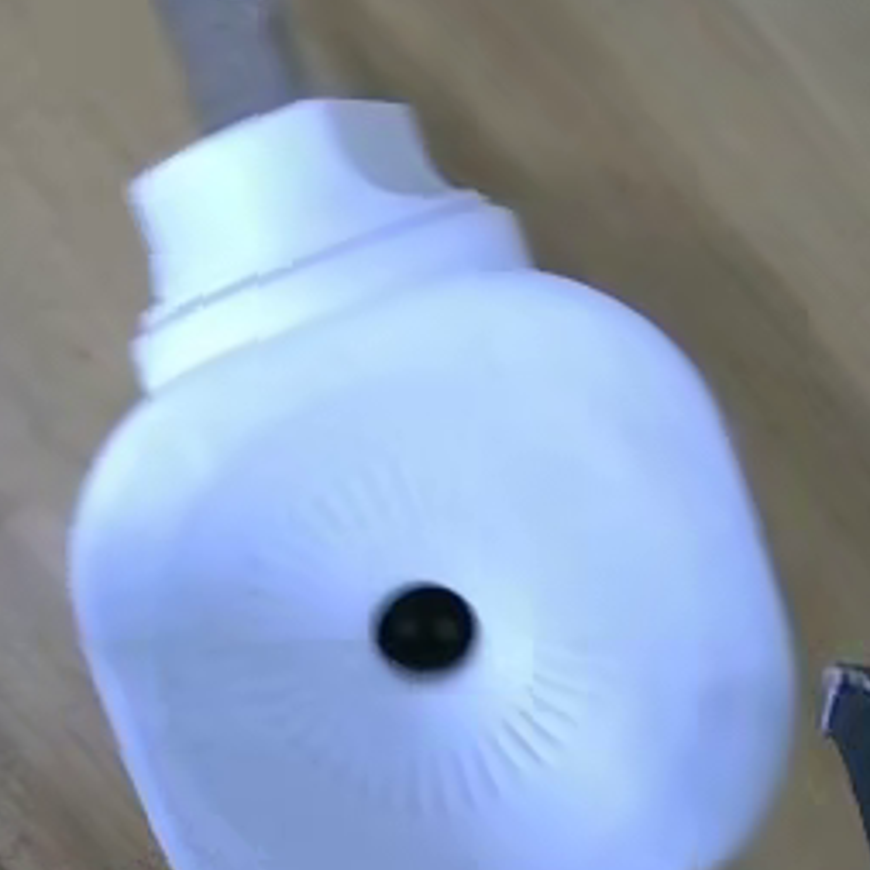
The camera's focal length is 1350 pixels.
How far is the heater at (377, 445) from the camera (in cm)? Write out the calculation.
Physical size ≈ 4.8 cm
Opposite edges: (74, 544), (676, 349)
Size in pixels = √((676 - 74)² + (544 - 349)²) = 633 px
Depth = focal length × physical size / size in pixels = 1350 × 4.8 / 633 = 10.2 cm
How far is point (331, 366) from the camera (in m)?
0.100
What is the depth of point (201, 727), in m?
0.103
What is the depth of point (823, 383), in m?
0.144
